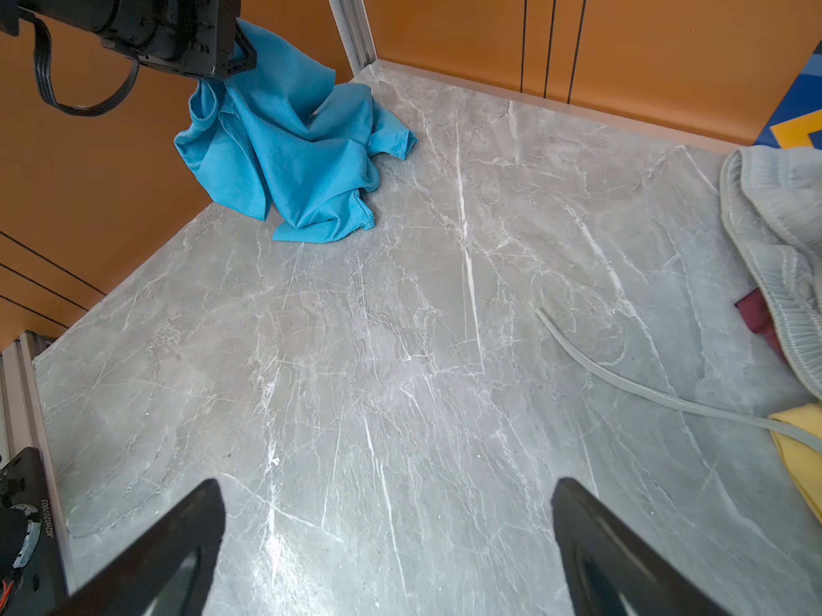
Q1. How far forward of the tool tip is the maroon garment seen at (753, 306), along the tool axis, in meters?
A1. Roughly 0.173 meters.

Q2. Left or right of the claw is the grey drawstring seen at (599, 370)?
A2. Easy: right.

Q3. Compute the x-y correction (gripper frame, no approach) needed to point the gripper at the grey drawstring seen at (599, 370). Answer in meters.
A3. It's 0.175 meters right and 0.088 meters down in the gripper's frame.

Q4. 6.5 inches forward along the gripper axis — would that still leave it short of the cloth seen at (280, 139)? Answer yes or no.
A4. yes

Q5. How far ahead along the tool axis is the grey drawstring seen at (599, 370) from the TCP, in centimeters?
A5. The grey drawstring seen at (599, 370): 16.2 centimeters.

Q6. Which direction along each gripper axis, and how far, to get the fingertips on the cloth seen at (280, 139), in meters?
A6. Measured from the fingertips in the tool frame, the cloth seen at (280, 139) lies 0.112 meters left, 0.062 meters up and 0.353 meters forward.

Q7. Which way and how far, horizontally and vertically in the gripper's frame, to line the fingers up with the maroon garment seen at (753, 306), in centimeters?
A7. The in-plane displacement from the gripper axis to the maroon garment seen at (753, 306) amounts to 28.8 centimeters right and 3.9 centimeters down.

